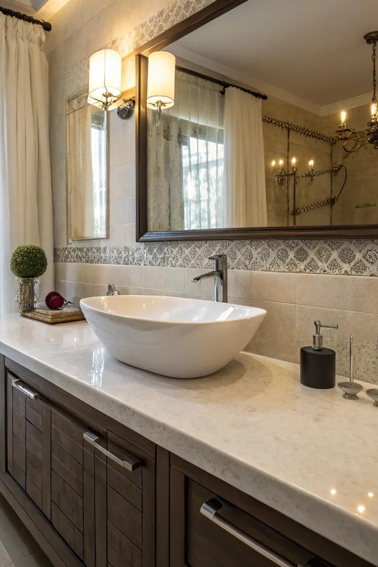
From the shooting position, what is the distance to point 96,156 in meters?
2.03

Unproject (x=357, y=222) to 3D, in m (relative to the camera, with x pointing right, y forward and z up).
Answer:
(0.43, 1.03, 0.16)

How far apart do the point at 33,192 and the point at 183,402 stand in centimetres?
188

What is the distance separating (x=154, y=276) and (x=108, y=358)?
1.78 feet

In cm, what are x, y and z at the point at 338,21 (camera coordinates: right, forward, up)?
(39, 104, 69)

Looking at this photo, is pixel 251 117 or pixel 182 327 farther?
pixel 251 117

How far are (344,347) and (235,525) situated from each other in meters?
0.57

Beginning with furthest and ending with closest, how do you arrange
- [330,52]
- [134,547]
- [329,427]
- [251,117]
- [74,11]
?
[74,11], [251,117], [330,52], [134,547], [329,427]

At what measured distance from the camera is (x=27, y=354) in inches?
49.3

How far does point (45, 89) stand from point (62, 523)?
2.29 meters

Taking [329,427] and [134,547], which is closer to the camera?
[329,427]

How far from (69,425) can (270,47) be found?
1262 millimetres

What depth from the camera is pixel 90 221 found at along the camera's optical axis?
6.84 feet

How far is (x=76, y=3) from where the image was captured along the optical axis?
2.14 meters

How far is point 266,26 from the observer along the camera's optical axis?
1.22m

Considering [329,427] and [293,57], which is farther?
[293,57]

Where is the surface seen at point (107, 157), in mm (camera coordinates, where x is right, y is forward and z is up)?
(-406, 1945, 628)

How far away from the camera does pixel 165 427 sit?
2.55ft

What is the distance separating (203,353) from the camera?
95cm

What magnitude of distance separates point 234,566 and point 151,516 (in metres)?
0.22

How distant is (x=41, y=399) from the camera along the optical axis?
124 centimetres

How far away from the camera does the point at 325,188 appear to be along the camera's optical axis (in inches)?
43.3

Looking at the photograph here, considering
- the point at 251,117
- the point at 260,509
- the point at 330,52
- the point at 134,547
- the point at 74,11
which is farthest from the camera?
the point at 74,11
